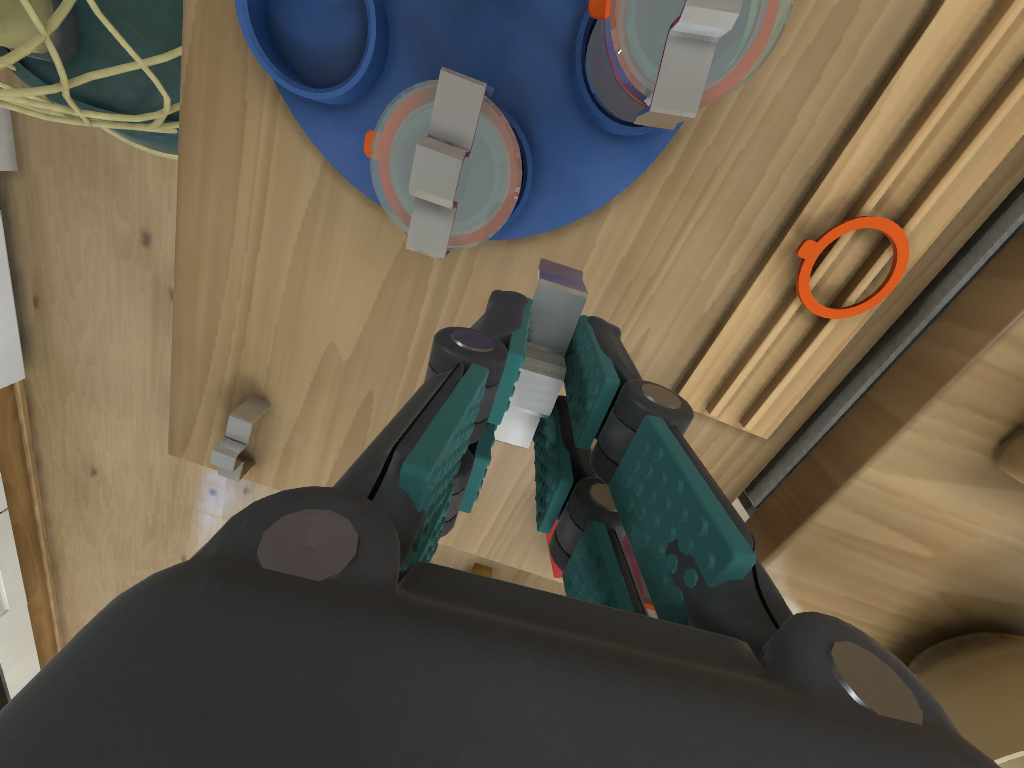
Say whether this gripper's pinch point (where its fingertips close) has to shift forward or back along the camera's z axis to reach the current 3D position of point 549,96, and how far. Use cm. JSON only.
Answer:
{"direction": "forward", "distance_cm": 9.1}

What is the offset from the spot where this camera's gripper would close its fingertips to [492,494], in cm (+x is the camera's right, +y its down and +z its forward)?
(-2.3, 8.9, 22.7)

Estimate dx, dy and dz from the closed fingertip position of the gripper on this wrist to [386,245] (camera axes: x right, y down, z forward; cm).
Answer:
(-8.6, -9.2, 13.7)

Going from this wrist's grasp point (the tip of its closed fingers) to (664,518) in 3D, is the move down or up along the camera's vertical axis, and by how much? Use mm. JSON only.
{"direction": "down", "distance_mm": 18}

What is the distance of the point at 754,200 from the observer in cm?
24.5

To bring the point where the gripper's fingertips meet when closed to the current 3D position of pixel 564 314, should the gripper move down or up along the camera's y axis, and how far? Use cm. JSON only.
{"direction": "up", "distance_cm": 2.7}

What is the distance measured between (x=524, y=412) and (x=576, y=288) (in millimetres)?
47

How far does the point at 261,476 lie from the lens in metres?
0.358

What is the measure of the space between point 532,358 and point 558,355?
0.013m

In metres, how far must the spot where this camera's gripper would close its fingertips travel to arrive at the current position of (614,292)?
0.169

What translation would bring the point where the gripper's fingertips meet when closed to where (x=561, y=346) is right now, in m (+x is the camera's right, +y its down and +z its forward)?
(0.010, -0.017, 0.010)

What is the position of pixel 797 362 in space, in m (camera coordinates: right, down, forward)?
(0.185, -0.014, 0.272)

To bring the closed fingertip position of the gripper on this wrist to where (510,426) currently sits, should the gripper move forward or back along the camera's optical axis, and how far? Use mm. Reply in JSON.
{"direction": "forward", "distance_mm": 26}

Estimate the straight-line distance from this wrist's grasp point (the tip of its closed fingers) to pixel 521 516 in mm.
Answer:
262

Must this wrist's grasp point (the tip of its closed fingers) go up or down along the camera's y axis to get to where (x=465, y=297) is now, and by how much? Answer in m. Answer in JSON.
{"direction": "up", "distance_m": 0.062}

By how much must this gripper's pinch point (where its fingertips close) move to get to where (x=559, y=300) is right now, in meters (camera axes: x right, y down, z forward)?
(0.009, -0.031, 0.003)

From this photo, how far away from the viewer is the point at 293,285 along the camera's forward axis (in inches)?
11.03

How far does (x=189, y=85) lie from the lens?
0.231 meters

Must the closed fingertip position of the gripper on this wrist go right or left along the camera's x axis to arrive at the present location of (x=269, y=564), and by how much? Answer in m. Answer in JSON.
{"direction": "left", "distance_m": 0.026}
